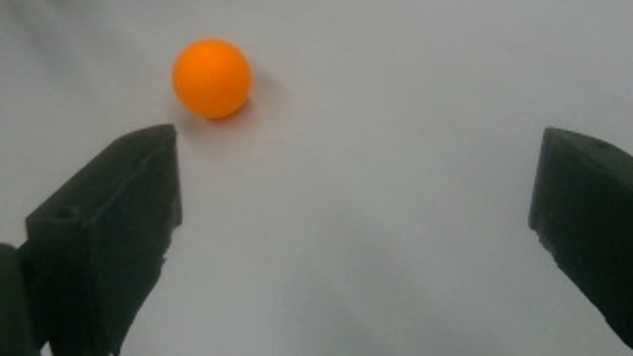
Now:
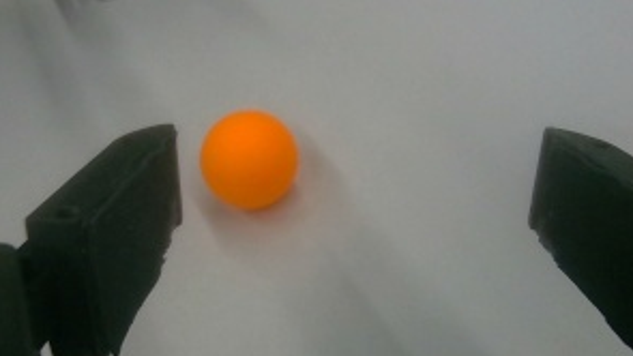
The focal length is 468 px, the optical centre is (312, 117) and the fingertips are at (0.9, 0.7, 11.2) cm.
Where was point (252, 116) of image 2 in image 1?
[214, 42]
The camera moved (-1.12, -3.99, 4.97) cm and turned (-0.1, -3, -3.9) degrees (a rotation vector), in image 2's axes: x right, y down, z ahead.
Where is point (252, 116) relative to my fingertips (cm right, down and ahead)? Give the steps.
Same point in image 1: (214, 42)
Lens distortion: small
With the camera's turn undone = (214, 42) rotated by (0.1, 3, 3.9) degrees = (245, 36)
Disparity in y = 36 - 116 = -80 px
Pixels from centre = 36 - 117 = -81 px
Depth = (focal length * move down - pixels from centre * move ahead) / disparity = (468 * (-3.99) - (-81) * 4.97) / (-80) = (-1867.32 - (-402.57)) / (-80) = -1464.75 / (-80) = 18.3 cm
Right of the camera = (x - centre x) * depth / focal length = (252 - 312) * 18.3 / 468 = -2.3 cm
Down from the camera = (y - centre y) * depth / focal length = (116 - 117) * 18.3 / 468 = 0.0 cm
From the fingertips = (right, down, depth) - fingertips = (-2.3, 0.0, 18.3) - (0.9, 0.7, 11.2) = (-3.2, -0.7, 7.1) cm
Is that point where the fingertips would close? no
